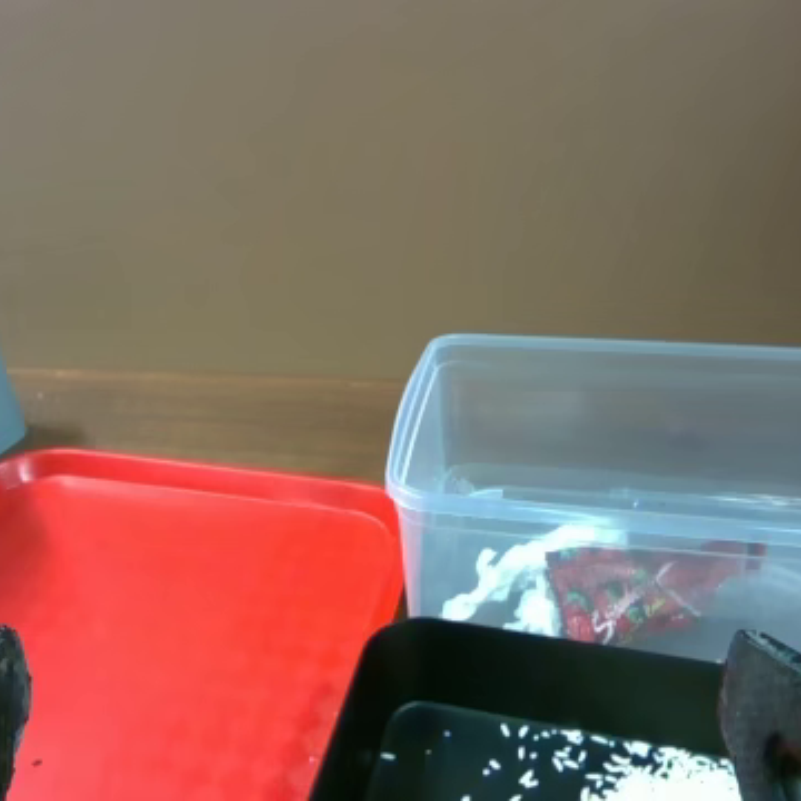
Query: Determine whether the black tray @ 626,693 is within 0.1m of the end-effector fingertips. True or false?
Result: False.
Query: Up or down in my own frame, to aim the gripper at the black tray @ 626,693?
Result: Down.
